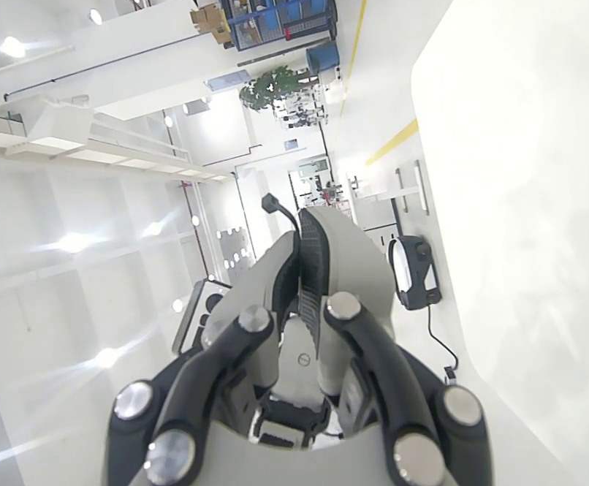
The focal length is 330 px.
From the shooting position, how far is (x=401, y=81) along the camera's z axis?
2523 millimetres

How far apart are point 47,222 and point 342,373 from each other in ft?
18.67

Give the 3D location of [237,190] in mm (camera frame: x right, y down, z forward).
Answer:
(-1366, -1288, 7799)

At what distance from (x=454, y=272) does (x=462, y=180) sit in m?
0.19

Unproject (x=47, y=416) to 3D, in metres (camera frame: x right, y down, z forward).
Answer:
(-2.944, 2.053, 4.036)

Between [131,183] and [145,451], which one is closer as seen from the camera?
[145,451]

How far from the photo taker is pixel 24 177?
442.6 centimetres

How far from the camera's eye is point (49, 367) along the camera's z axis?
417.4cm

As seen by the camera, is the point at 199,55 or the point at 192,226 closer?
the point at 199,55

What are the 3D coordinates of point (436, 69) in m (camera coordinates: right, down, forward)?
(0.214, -0.263, 0.473)

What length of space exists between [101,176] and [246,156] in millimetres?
3044

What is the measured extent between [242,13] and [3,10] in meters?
3.16

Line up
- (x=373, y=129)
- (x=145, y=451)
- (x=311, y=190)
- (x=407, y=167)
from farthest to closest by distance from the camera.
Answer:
1. (x=311, y=190)
2. (x=373, y=129)
3. (x=407, y=167)
4. (x=145, y=451)

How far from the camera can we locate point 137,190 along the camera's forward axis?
640.7cm

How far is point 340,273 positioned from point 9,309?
5.13 meters

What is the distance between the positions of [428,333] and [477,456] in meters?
3.87

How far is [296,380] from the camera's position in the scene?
23.2 cm

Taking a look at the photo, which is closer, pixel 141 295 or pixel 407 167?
pixel 407 167

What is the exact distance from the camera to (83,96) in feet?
14.83

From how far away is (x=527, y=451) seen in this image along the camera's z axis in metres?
2.02

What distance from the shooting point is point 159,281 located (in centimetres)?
642.2

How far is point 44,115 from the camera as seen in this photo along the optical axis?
166.52 inches

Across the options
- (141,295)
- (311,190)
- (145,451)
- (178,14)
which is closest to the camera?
(145,451)
